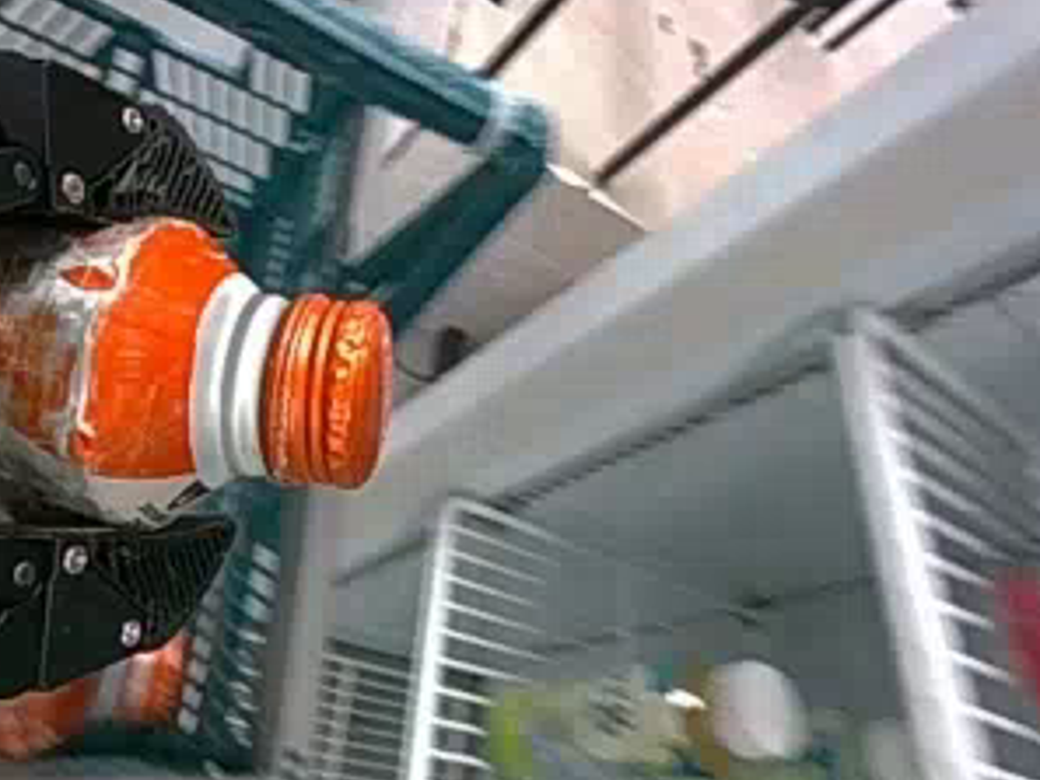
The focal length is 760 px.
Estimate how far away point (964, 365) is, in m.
0.362
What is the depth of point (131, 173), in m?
0.147
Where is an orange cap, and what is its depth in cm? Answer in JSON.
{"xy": [323, 386], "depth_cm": 13.7}
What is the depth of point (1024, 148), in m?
0.270
